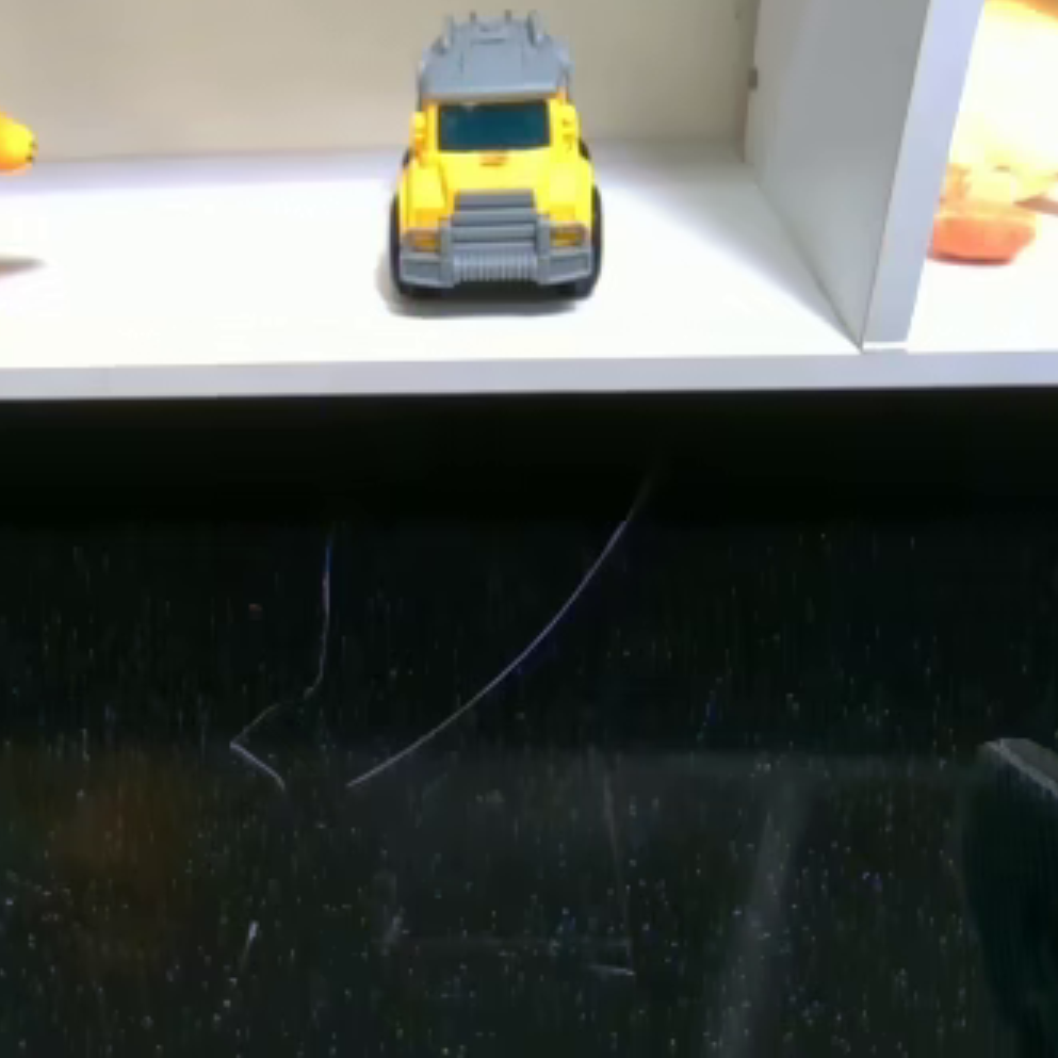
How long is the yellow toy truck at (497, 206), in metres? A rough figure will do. Probably 0.08 metres.
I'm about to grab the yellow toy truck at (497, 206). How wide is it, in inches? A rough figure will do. 2 inches, roughly.
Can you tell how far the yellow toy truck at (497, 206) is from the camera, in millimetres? I'd say 307 millimetres.
